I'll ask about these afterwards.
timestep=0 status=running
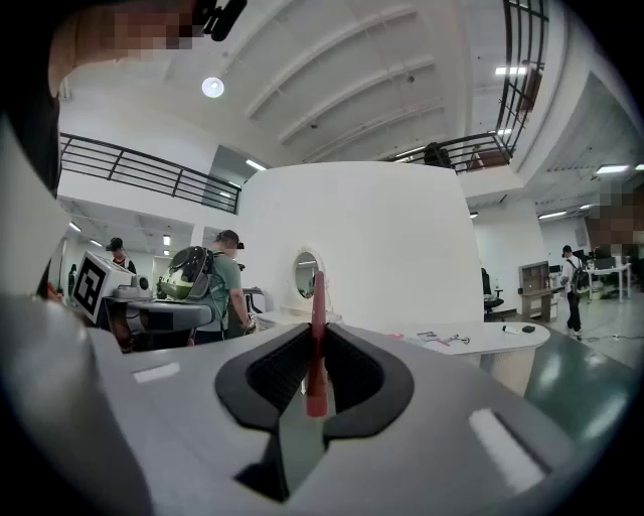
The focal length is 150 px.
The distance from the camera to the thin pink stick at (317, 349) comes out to 0.10 m.
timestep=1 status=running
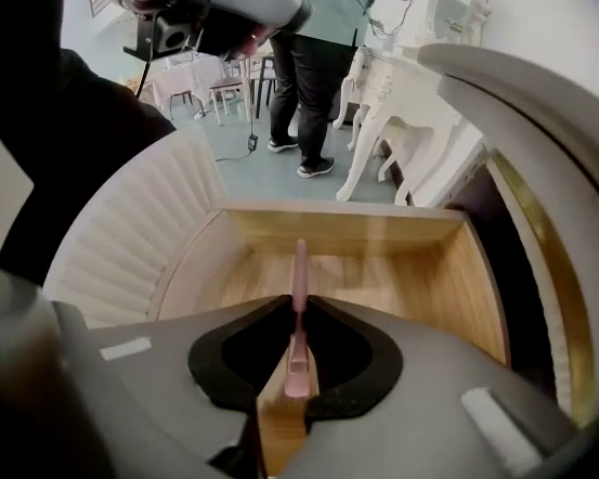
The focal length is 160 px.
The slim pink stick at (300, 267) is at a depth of 0.12 m.
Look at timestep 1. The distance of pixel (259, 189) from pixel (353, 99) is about 1.33 m.
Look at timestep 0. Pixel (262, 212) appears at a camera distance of 2.74 m.
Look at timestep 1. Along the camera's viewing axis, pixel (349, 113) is 1.39 m out.
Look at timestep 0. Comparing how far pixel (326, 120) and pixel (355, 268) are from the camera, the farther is pixel (326, 120).
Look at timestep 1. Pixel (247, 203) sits 0.16 m from the camera.
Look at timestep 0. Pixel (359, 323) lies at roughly 1.36 m from the camera.
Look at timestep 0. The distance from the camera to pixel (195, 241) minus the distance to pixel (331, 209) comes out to 0.98 m.
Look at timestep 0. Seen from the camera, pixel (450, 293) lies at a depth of 0.94 m.
